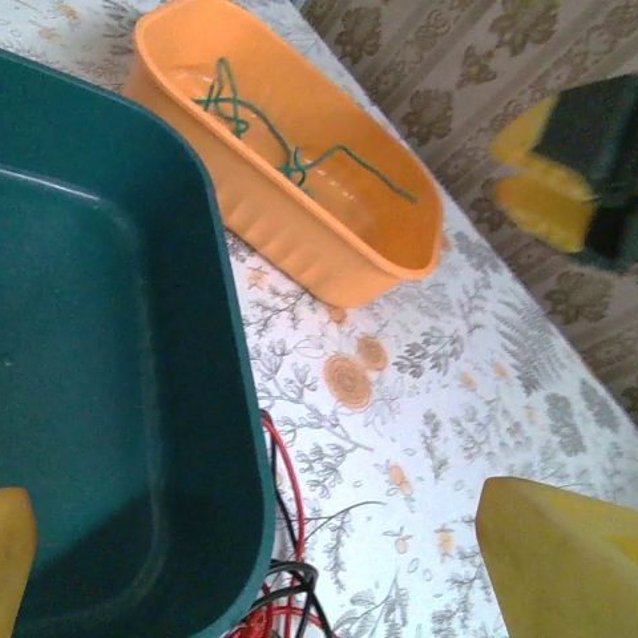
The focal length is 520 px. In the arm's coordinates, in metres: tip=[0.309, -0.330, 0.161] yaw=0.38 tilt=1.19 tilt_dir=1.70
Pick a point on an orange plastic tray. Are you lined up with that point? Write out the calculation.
Orange plastic tray: pixel (351, 242)
Going straight down, the gripper lands at: (59, 616)
Error right in the image ~ 0.114 m
Error up in the image ~ 0.196 m
Image right, in the arm's axes = (cos(yaw), sin(yaw)) = (cos(0.38), sin(0.38)) = (0.929, 0.371)
Image up, in the arm's axes = (-sin(yaw), cos(yaw)) = (-0.371, 0.929)
Move = error right * image right + error up * image up = 0.114 * (0.929, 0.371) + 0.196 * (-0.371, 0.929) = (0.033, 0.224) m
Target = tip + move = (0.309, -0.330) + (0.033, 0.224) = (0.342, -0.106) m
Distance to move = sqrt(0.033**2 + 0.224**2) = 0.226 m
Lined up (within 0.02 m)? 0.226 >= 0.02, so no
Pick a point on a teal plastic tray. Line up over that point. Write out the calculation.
Teal plastic tray: pixel (29, 319)
Going straight down, the gripper lands at: (59, 616)
Error right in the image ~ -0.040 m
Error up in the image ~ 0.119 m
Image right, in the arm's axes = (cos(yaw), sin(yaw)) = (cos(0.38), sin(0.38)) = (0.929, 0.371)
Image up, in the arm's axes = (-sin(yaw), cos(yaw)) = (-0.371, 0.929)
Move = error right * image right + error up * image up = -0.040 * (0.929, 0.371) + 0.119 * (-0.371, 0.929) = (-0.081, 0.096) m
Target = tip + move = (0.309, -0.330) + (-0.081, 0.096) = (0.228, -0.234) m
Distance to move = sqrt((-0.081)**2 + 0.096**2) = 0.126 m
Lined up before the move (within 0.02 m)? 0.126 >= 0.02, so no
